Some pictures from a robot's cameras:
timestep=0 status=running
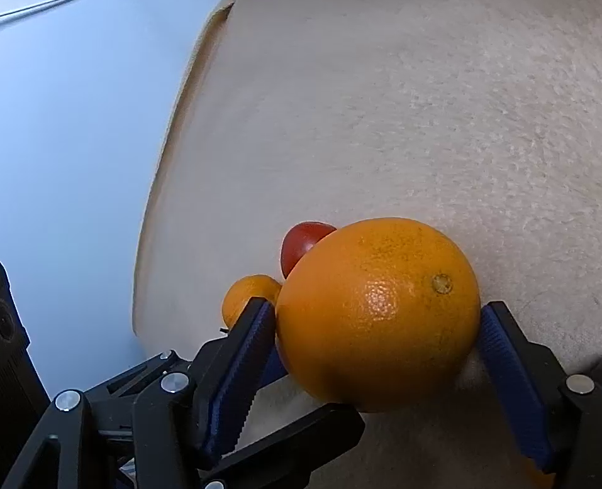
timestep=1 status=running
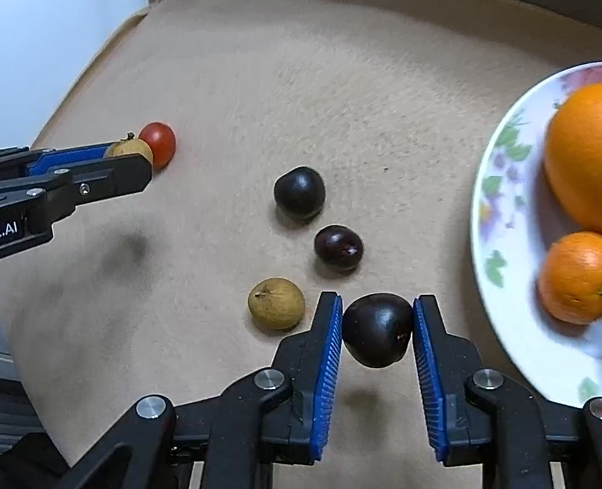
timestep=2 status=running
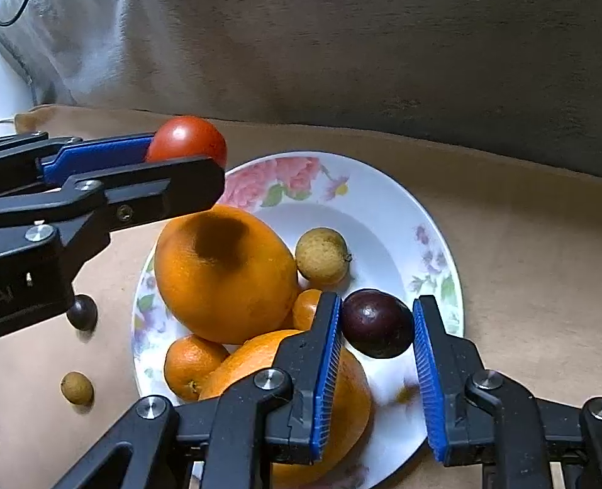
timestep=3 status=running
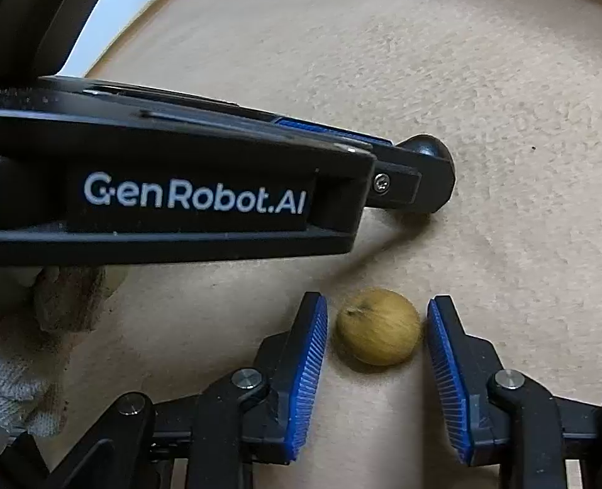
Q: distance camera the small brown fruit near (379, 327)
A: Estimated at 11.3 centimeters.
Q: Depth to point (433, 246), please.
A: Estimated at 13.3 centimeters.
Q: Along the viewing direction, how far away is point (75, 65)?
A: 31.0 centimeters from the camera.
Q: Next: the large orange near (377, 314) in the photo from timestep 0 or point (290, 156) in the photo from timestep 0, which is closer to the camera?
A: The large orange near (377, 314) in the photo from timestep 0, it seems.
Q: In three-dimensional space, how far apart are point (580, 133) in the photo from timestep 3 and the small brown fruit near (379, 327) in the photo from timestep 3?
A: About 10.9 centimeters, straight-line.
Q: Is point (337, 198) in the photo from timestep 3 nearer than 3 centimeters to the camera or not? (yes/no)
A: No
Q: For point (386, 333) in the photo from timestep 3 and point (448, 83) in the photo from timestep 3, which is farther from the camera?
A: I think point (448, 83) in the photo from timestep 3.
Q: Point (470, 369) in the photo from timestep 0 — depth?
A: Around 12.7 centimeters.
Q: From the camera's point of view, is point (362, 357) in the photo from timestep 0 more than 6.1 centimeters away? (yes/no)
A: Yes
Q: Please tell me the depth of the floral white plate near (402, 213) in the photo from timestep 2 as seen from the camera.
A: Looks like 17.2 centimeters.
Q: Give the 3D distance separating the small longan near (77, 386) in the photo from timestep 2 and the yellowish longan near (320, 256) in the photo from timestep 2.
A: Roughly 21.0 centimeters in a straight line.
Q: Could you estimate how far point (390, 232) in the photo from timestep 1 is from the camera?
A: Somewhere near 18.8 centimeters.
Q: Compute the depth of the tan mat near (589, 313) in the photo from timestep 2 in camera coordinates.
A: Approximately 14.0 centimeters.
